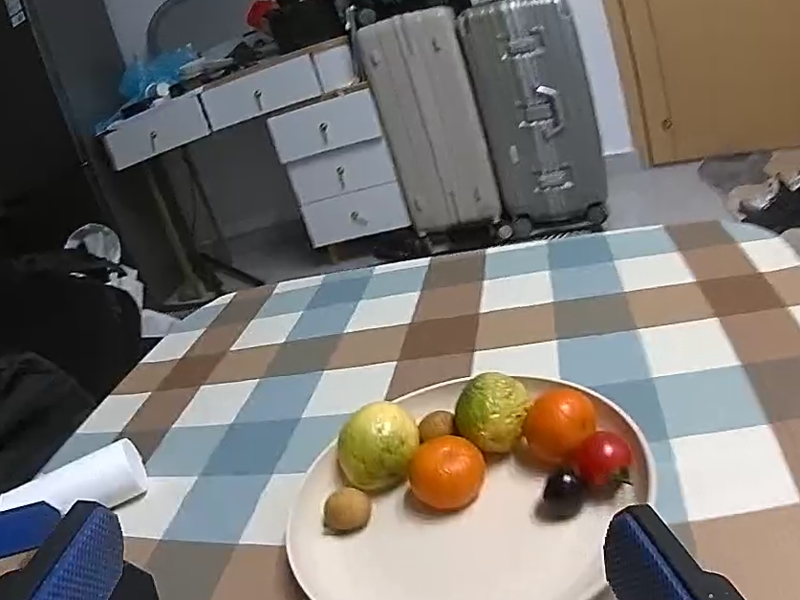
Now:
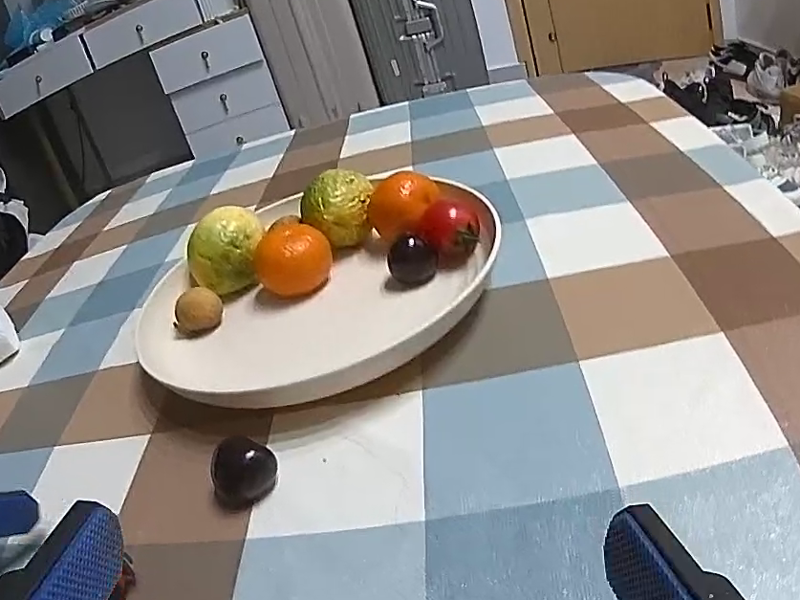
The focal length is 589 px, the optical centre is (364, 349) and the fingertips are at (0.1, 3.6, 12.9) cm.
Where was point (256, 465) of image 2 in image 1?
out of view
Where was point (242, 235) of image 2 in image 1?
[397, 441]
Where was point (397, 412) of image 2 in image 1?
out of view
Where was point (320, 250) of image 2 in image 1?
[475, 468]
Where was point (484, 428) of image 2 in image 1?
out of view
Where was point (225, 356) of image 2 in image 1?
[379, 576]
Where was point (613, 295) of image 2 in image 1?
[746, 549]
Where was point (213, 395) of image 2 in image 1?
out of view
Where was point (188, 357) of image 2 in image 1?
[340, 566]
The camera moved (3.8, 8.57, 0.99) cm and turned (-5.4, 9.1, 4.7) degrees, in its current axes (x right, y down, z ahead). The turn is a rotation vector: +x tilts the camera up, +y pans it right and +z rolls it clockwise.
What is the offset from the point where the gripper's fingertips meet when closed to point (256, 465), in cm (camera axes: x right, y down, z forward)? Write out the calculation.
In image 1: out of view, so can't triangulate
Depth by eye ≈ 21.0 cm
Right of the camera ≈ -4.0 cm
Down from the camera ≈ 4.3 cm
Offset = (right, down, depth) − fingertips = (-4.0, 4.3, 21.0) − (0.1, 3.6, 12.9) = (-4.1, 0.7, 8.1) cm
Between the fingers? no
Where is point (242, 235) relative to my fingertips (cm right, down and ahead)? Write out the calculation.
In image 1: (397, 441)
Lens distortion: small
With the camera's turn undone = (397, 441) rotated by (5.4, -9.1, -4.7) degrees = (309, 386)
Disparity in y = 386 − 235 = 151 px
Pixels from centre = 386 − 349 = 37 px
Depth = (focal length × move down − pixels from centre × move ahead) ÷ disparity = (589 × 8.57 − 37 × 0.99) ÷ 151 = (5047.73 − 36.63) ÷ 151 = 5011.1 ÷ 151 = 33.2 cm
Right of the camera ≈ -7.1 cm
Down from the camera ≈ -6.6 cm
Offset = (right, down, depth) − fingertips = (-7.1, -6.6, 33.2) − (0.1, 3.6, 12.9) = (-7.2, -10.2, 20.3) cm
Between the fingers? no
